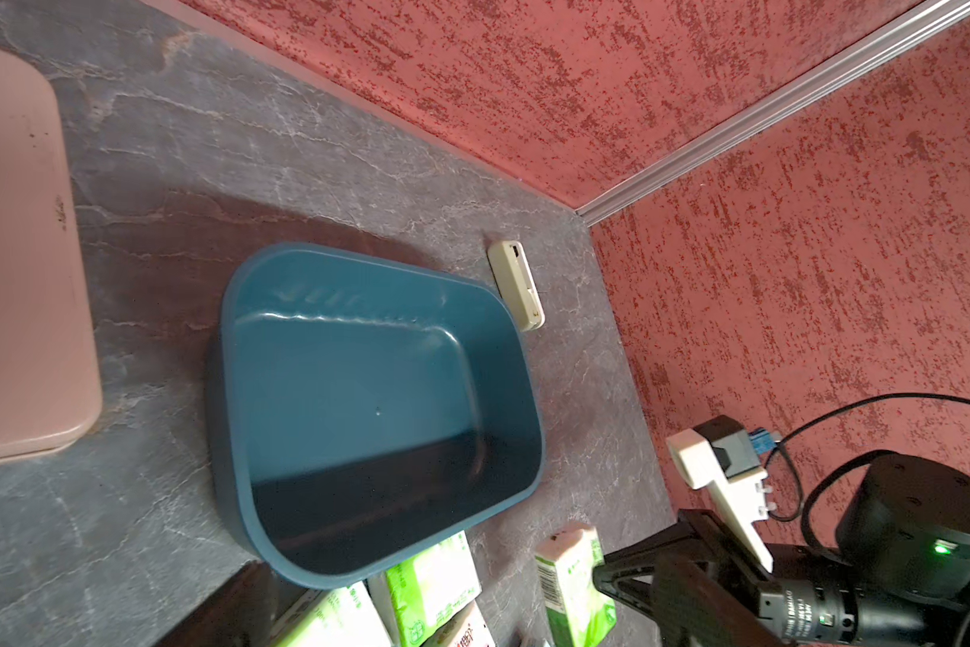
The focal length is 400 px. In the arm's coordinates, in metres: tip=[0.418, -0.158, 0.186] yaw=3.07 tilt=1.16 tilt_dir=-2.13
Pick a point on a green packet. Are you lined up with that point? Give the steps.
Green packet: pixel (582, 611)
Where the gripper would land, going straight down: (213, 577)
Error right in the picture ≈ 0.218 m
Error up in the picture ≈ -0.021 m
Picture right, in the arm's axes = (cos(yaw), sin(yaw)) = (cos(3.07), sin(3.07)) = (-0.997, 0.072)
Picture up, in the arm's axes = (-sin(yaw), cos(yaw)) = (-0.072, -0.997)
Move = error right * picture right + error up * picture up = 0.218 * (-0.997, 0.072) + (-0.021) * (-0.072, -0.997) = (-0.216, 0.037) m
Goal = tip + move = (0.418, -0.158) + (-0.216, 0.037) = (0.202, -0.121) m
Distance to move = sqrt((-0.216)^2 + 0.037^2) = 0.219 m
Lined up (within 0.02 m)? 0.219 >= 0.02, so no
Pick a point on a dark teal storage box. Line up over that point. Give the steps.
Dark teal storage box: pixel (376, 438)
Where the gripper would land, going straight down: (213, 577)
Error right in the picture ≈ 0.084 m
Error up in the picture ≈ 0.083 m
Picture right, in the arm's axes = (cos(yaw), sin(yaw)) = (cos(3.07), sin(3.07)) = (-0.997, 0.072)
Picture up, in the arm's axes = (-sin(yaw), cos(yaw)) = (-0.072, -0.997)
Move = error right * picture right + error up * picture up = 0.084 * (-0.997, 0.072) + 0.083 * (-0.072, -0.997) = (-0.090, -0.077) m
Goal = tip + move = (0.418, -0.158) + (-0.090, -0.077) = (0.328, -0.235) m
Distance to move = sqrt((-0.090)^2 + (-0.077)^2) = 0.118 m
Lined up already (within 0.02 m)? 0.118 >= 0.02, so no
